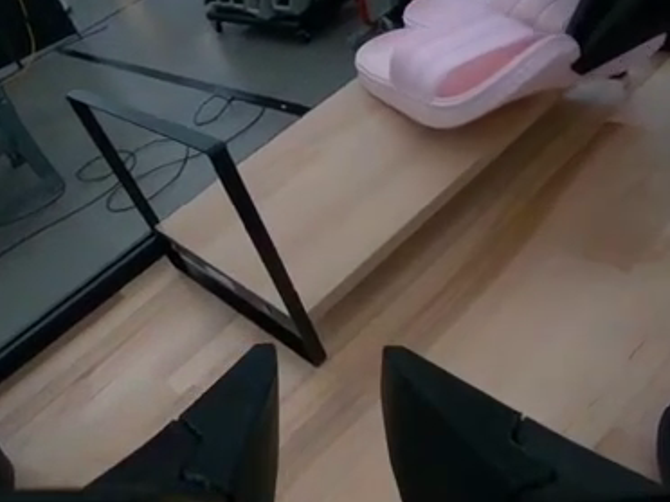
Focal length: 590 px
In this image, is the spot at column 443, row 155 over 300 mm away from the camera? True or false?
True.

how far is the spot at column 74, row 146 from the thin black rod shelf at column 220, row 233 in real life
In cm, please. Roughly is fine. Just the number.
293

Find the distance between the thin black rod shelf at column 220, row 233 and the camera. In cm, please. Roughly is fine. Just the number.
47

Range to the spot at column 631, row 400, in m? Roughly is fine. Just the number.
0.33

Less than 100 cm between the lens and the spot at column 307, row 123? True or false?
True.

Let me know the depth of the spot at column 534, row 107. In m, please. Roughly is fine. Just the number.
0.48

